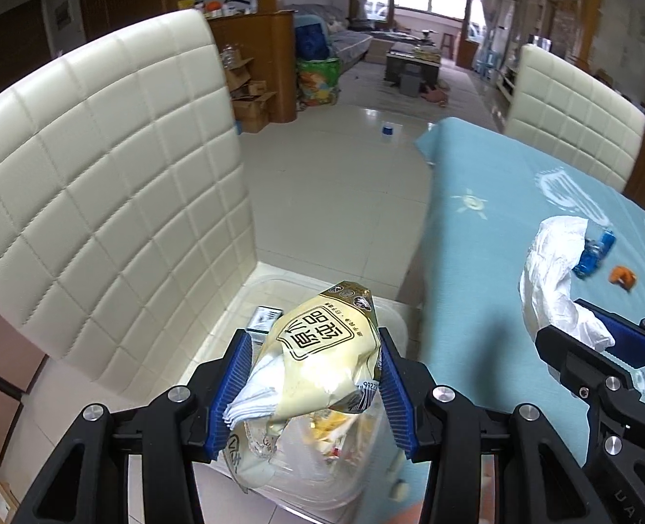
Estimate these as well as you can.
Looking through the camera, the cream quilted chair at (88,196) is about 227 mm away.
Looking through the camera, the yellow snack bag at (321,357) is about 88 mm away.
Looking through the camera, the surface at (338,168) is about 1695 mm away.
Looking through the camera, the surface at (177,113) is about 297 mm away.
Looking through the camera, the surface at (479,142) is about 414 mm away.
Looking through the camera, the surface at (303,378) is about 83 mm away.
